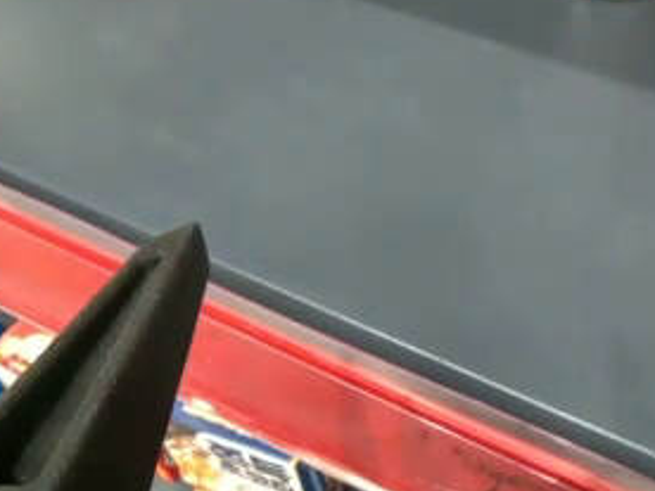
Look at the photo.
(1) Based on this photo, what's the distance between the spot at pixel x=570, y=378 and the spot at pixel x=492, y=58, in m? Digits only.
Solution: 0.147
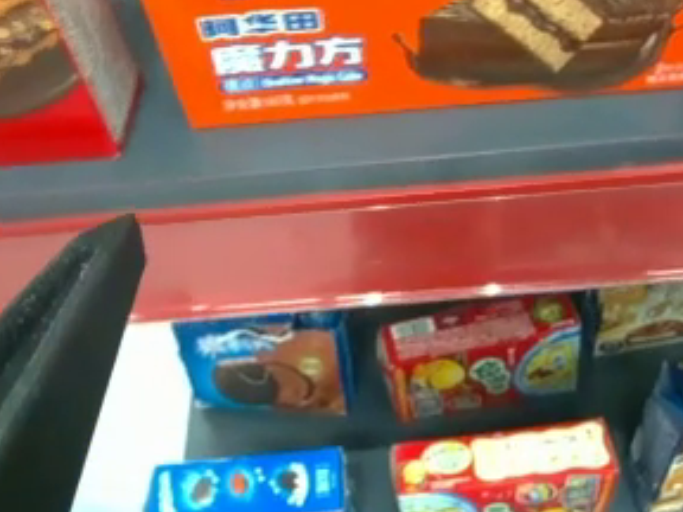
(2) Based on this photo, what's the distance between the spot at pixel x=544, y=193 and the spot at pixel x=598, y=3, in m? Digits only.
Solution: 0.059
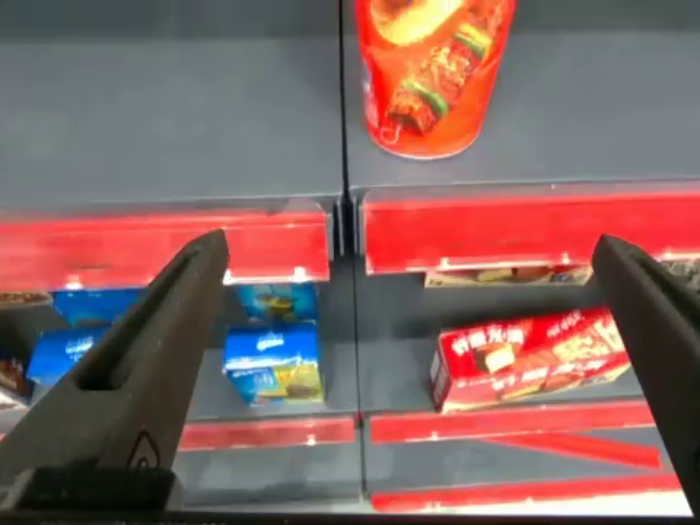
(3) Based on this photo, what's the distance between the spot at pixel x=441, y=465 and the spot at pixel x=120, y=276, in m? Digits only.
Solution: 0.746
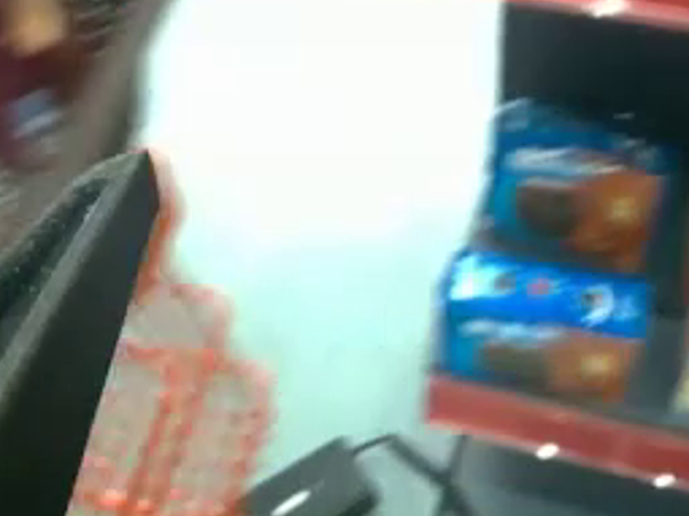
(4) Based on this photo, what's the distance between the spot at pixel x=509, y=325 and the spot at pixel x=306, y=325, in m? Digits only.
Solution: 0.649
